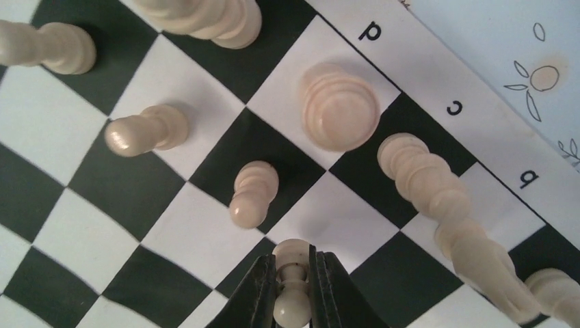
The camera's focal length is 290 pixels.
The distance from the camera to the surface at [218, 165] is eleven centimetres.
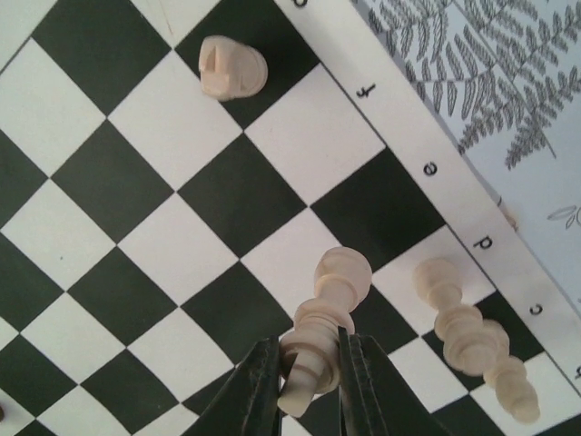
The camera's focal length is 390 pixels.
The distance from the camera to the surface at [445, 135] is thirteen centimetres.
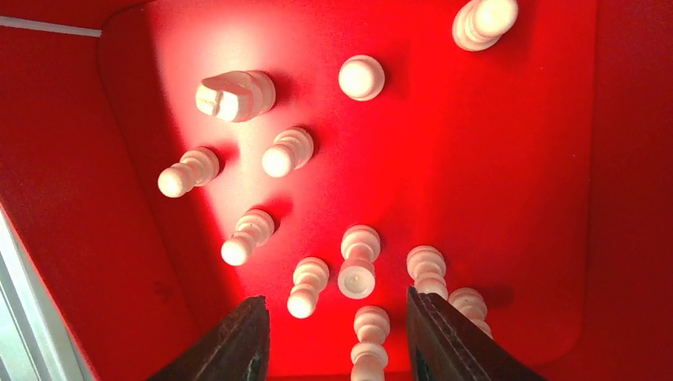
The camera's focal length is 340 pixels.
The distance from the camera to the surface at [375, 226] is fourteen centimetres.
